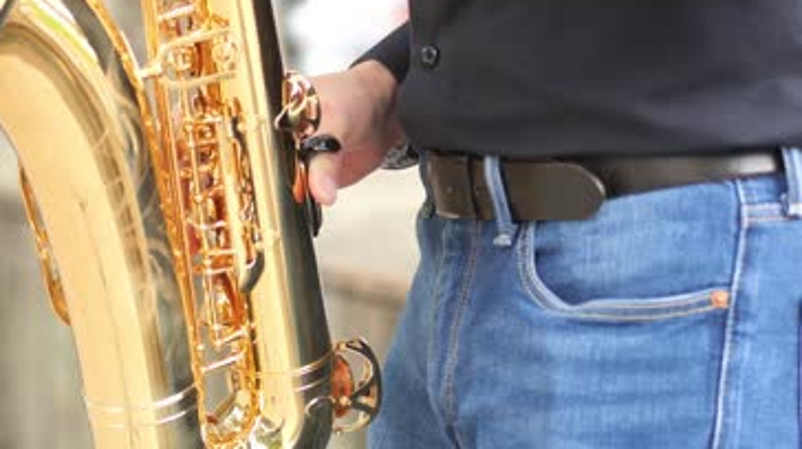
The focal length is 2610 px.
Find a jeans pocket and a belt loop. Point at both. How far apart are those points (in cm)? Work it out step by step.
Jeans pocket: at (631, 263), depth ≈ 154.1 cm
Belt loop: at (499, 201), depth ≈ 160.0 cm
Gap across the image ≈ 8.1 cm
Depth gap = 160.0 - 154.1 = 5.9 cm
Straight-line distance = sqrt(gap across the image^2 + depth gap^2) = sqrt(8.1^2 + 5.9^2) = 10.0 cm
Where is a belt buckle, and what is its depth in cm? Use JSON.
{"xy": [452, 185], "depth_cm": 164.1}
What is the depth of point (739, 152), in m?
1.541
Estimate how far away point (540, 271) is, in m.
1.578
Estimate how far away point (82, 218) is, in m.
1.712
